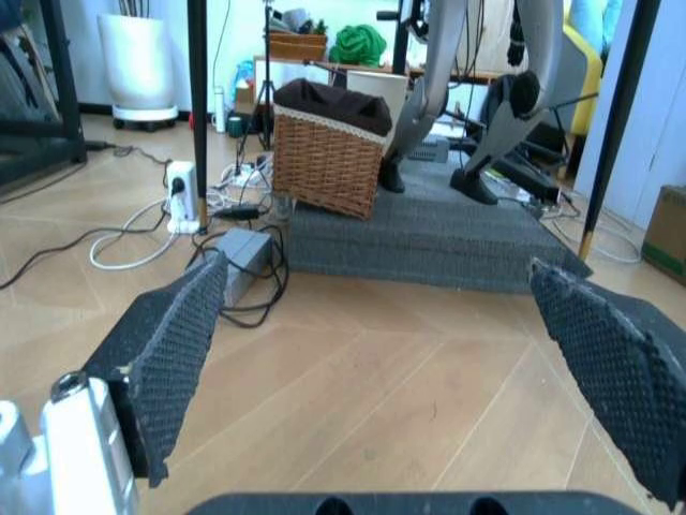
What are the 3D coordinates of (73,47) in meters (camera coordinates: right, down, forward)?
(-1.873, -1.102, 2.401)

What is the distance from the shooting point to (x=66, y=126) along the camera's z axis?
155.1 centimetres

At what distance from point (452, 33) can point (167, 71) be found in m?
1.97

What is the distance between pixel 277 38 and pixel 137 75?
86.1cm

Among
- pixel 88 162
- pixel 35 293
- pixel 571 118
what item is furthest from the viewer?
pixel 571 118

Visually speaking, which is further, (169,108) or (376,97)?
(169,108)

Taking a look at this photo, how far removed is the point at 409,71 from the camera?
2188mm

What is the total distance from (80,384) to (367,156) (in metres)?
0.90

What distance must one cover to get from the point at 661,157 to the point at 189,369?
193.9cm

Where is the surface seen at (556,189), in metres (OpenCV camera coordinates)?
(0.793, -0.189, 1.266)

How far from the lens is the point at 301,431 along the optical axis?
584mm

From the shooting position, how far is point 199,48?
2.986 ft

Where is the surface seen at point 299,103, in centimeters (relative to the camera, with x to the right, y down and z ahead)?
(-10.7, -30.0, 89.5)

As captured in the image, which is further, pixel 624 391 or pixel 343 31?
pixel 343 31

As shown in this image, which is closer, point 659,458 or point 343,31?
point 659,458

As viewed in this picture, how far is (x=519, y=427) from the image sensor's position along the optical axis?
0.62 meters

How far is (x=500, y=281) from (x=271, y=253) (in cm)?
65.4

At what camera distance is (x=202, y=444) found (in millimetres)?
550

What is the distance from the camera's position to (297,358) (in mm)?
716

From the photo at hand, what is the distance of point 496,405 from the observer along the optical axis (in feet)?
2.16

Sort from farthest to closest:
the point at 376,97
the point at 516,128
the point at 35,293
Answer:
the point at 376,97 > the point at 516,128 > the point at 35,293

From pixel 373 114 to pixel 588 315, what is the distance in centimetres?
125.3

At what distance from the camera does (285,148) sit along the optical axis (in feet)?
3.09
